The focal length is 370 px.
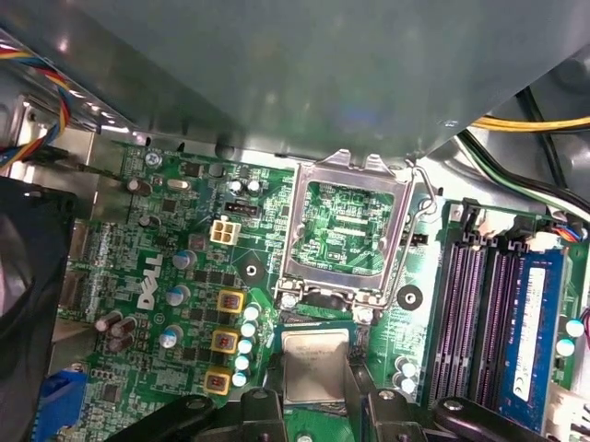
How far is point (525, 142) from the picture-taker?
184mm

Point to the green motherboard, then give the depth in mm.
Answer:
[184, 275], 172 mm

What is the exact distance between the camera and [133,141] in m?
0.18

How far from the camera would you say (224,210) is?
0.538 feet

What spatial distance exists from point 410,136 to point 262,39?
65 mm

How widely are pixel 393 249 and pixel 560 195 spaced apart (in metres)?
0.09

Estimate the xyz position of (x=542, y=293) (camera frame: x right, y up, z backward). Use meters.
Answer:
(0.100, -0.027, -0.145)

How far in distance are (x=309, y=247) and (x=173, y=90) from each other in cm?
8.9

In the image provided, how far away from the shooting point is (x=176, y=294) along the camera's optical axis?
16.2 centimetres

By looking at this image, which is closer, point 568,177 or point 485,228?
point 485,228

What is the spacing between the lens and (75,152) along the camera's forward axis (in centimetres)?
14.6

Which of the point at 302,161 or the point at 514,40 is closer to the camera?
the point at 514,40

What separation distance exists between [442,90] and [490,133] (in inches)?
4.59

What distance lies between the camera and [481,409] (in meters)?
0.10

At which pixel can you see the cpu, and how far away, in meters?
(315,366), 0.161 meters

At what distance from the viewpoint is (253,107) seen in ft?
0.40

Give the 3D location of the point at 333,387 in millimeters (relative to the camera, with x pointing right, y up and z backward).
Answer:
(17, -71, -159)

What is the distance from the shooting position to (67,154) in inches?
5.67

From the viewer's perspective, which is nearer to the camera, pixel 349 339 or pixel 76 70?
pixel 76 70
